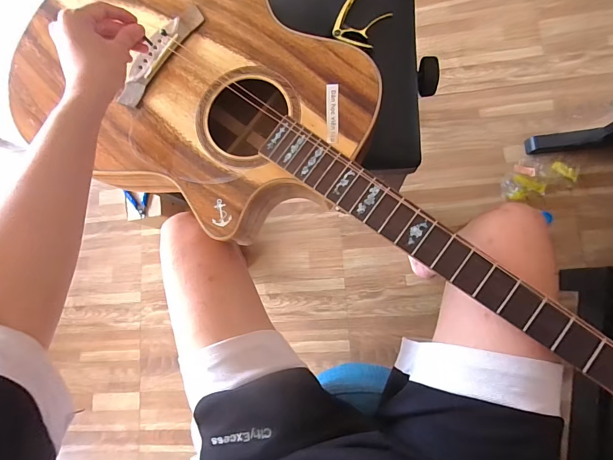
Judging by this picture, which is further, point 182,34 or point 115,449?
point 115,449

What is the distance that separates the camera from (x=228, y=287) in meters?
0.480

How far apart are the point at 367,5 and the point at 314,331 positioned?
0.755m

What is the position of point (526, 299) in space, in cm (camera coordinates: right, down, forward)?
(23.2, 7.3, 37.4)

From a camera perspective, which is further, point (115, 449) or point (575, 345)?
point (115, 449)

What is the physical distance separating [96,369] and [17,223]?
0.910 m

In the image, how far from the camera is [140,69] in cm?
45.6

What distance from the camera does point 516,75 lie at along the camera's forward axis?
930 millimetres

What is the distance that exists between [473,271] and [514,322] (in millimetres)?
66

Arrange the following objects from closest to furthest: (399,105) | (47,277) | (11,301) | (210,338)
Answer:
(11,301)
(47,277)
(210,338)
(399,105)

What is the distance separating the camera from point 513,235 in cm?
40.6

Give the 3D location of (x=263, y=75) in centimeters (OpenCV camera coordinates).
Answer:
(-5.5, -19.8, 44.4)

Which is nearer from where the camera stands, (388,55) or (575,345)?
(575,345)

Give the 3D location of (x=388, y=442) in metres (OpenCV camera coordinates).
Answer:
(0.099, 0.258, 0.431)

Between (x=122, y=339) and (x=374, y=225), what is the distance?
0.918 metres

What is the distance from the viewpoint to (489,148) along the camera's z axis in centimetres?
93.5

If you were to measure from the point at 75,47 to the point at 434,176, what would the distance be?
34.85 inches

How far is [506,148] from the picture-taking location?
924 mm

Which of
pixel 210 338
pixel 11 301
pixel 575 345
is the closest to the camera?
pixel 11 301

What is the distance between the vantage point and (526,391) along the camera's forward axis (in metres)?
0.383

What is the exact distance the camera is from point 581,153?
99.9 centimetres

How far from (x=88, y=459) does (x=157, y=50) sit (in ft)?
3.646

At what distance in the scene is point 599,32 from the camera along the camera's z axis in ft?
2.965
